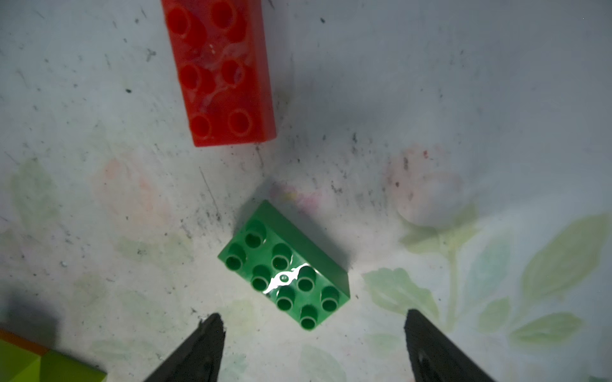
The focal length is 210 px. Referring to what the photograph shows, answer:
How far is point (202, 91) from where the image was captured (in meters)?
0.081

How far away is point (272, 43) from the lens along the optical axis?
92 mm

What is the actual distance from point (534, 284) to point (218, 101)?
0.589 feet

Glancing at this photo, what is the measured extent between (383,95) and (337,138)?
2.6 cm

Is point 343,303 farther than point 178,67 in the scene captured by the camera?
Yes

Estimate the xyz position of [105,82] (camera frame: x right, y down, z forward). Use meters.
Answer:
(-0.100, -0.053, 0.106)

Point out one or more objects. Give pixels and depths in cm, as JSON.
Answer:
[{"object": "dark green brick", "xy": [285, 267], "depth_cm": 10.2}, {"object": "red brick", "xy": [221, 76], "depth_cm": 8.0}]

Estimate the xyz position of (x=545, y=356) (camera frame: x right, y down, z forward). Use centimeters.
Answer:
(14.5, 9.1, 13.0)

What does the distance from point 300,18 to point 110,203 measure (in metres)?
0.141

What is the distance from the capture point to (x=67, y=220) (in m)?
0.134

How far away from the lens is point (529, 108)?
9.2cm

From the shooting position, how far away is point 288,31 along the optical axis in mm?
90

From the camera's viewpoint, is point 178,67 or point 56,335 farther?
point 56,335

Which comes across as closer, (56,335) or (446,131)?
(446,131)

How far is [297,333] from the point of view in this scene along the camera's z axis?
0.144 meters

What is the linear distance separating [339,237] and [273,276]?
0.040 metres

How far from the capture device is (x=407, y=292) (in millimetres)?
126

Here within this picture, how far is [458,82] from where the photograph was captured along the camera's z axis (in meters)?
0.091
